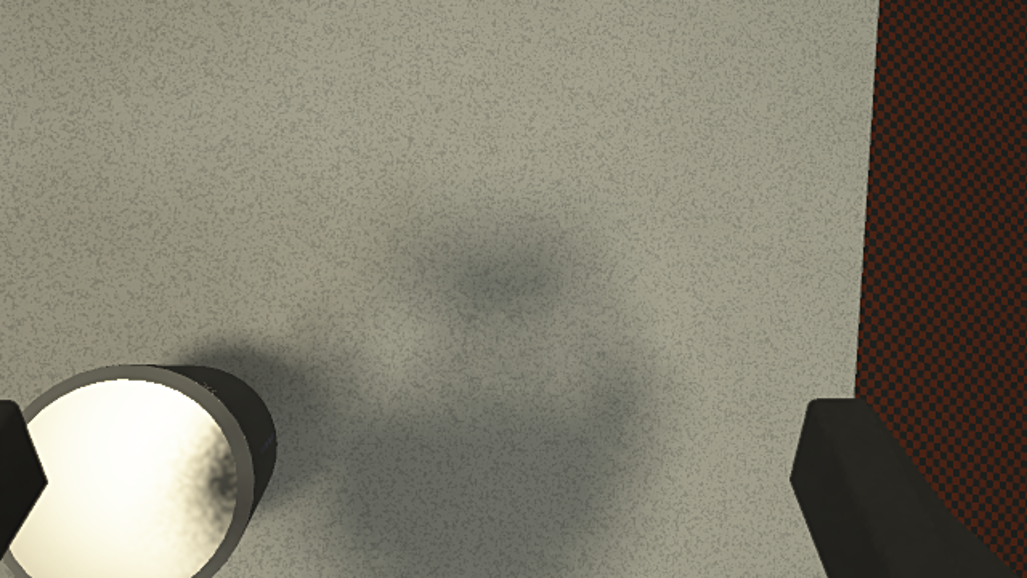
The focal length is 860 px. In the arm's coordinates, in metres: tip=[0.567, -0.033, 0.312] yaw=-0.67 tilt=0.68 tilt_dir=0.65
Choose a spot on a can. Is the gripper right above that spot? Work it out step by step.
Can: pixel (143, 472)
Where the gripper would land, going straight down: (352, 388)
Error right in the image ≈ -0.057 m
Error up in the image ≈ -0.020 m
Image right, in the arm's axes = (cos(yaw), sin(yaw)) = (cos(-0.67), sin(-0.67)) = (0.784, -0.621)
Image up, in the arm's axes = (-sin(yaw), cos(yaw)) = (0.621, 0.784)
Move = error right * image right + error up * image up = -0.057 * (0.784, -0.621) + (-0.020) * (0.621, 0.784) = (-0.057, 0.020) m
Goal = tip + move = (0.567, -0.033) + (-0.057, 0.020) = (0.510, -0.013) m
Length of the move = sqrt((-0.057)^2 + 0.020^2) = 0.060 m
Lined up (within 0.02 m)? 0.060 >= 0.02, so no
